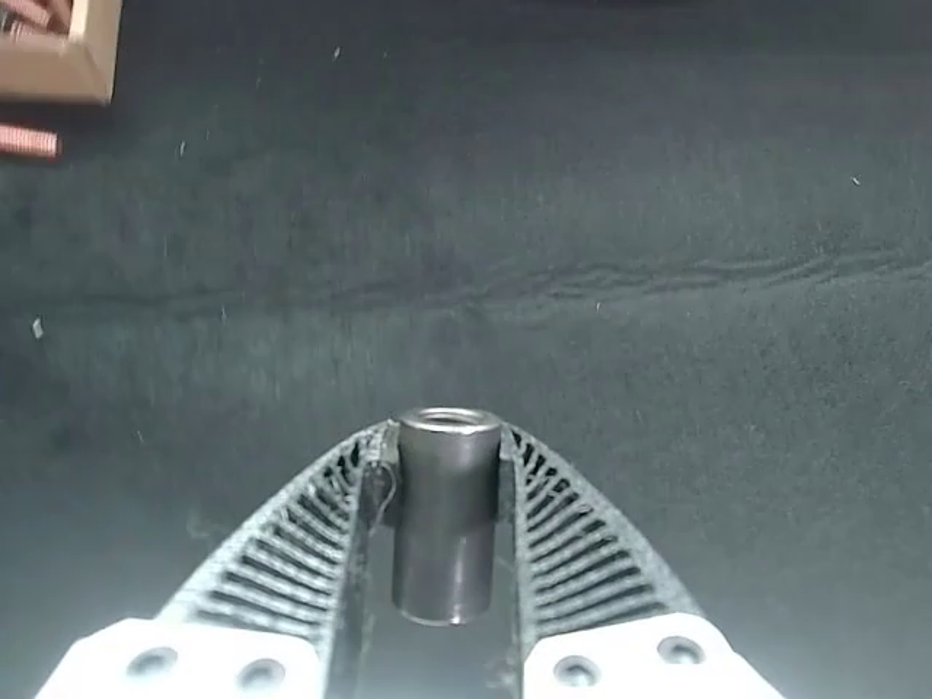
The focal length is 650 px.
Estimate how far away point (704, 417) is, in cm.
32.2
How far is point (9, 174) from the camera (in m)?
0.292
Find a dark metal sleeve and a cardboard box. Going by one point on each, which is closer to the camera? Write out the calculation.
Dark metal sleeve: at (447, 444), depth ≈ 11.9 cm
Cardboard box: at (63, 69), depth ≈ 27.9 cm
Compare the depths: 11.9 < 27.9
Answer: dark metal sleeve
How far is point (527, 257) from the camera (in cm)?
32.9
